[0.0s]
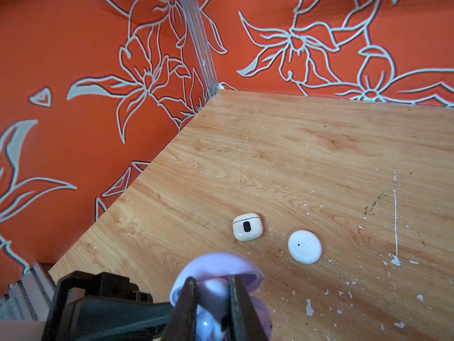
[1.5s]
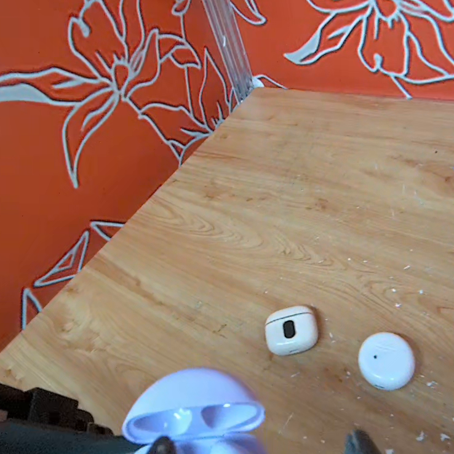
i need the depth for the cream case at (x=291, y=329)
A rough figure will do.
418 millimeters
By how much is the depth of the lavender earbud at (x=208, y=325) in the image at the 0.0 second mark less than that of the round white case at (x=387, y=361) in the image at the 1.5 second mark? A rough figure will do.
282 millimeters
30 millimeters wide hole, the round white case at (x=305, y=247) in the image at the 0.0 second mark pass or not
no
